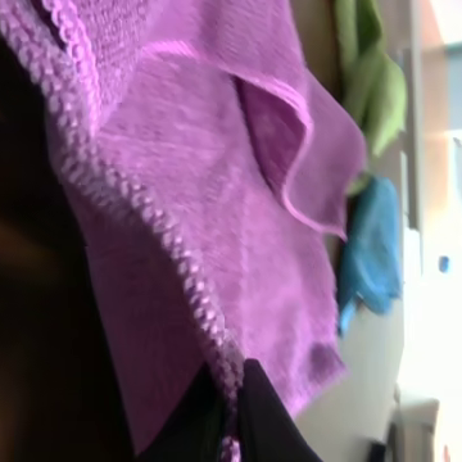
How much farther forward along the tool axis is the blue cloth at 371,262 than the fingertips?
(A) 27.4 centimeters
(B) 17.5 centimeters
A
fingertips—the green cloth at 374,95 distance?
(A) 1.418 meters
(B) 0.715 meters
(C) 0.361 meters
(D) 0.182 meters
C
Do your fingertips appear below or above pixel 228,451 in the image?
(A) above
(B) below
A
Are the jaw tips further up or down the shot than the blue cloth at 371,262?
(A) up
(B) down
B
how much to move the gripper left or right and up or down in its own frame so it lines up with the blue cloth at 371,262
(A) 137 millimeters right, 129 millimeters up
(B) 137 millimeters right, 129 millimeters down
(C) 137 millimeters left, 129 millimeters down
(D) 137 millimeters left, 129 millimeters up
B
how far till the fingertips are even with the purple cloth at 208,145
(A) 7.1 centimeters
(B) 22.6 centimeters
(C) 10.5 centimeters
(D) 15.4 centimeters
C
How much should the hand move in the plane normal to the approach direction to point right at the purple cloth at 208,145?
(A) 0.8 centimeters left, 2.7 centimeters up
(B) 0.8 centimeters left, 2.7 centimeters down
A
